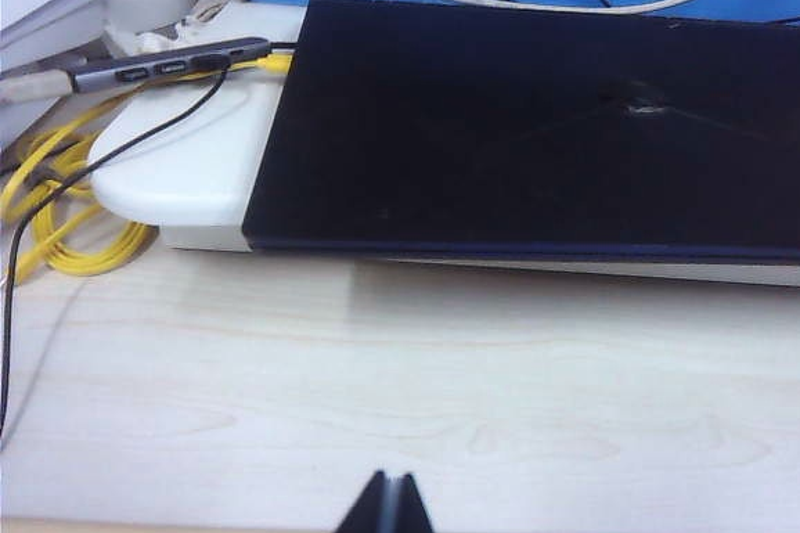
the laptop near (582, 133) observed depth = 29.8cm
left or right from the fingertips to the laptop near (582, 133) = right
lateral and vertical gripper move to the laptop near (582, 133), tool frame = right: 6.7cm and down: 2.4cm
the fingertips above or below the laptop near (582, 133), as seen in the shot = below
